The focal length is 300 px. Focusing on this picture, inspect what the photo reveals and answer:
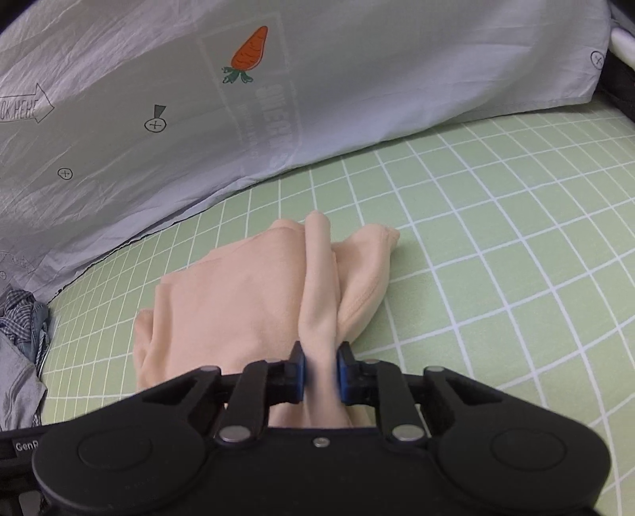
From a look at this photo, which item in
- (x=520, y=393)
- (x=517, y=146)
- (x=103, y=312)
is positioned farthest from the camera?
(x=103, y=312)

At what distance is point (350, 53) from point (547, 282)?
0.27m

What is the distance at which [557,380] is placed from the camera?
12.5cm

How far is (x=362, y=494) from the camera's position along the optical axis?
4.0 centimetres

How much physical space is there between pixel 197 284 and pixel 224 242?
0.12 metres

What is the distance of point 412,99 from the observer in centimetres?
27.1

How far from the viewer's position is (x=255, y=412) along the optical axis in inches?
2.45

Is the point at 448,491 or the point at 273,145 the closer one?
the point at 448,491

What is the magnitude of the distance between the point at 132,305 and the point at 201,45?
0.986 ft

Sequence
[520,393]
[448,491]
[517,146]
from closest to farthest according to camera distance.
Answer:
[448,491] < [520,393] < [517,146]

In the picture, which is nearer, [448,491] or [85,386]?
[448,491]

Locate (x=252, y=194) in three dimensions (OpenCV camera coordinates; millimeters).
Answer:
(-84, -96, 334)

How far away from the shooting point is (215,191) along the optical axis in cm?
35.7

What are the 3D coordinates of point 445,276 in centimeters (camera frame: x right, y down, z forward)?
(8.5, 0.1, 19.2)

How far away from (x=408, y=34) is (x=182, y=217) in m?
0.36

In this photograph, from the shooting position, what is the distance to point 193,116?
27.8cm

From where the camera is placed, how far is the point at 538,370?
134mm

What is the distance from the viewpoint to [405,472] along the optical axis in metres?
0.04

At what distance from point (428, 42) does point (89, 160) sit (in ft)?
1.46

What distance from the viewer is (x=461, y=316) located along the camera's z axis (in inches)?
6.78

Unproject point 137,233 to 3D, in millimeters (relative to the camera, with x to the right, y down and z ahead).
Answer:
(-287, -65, 390)
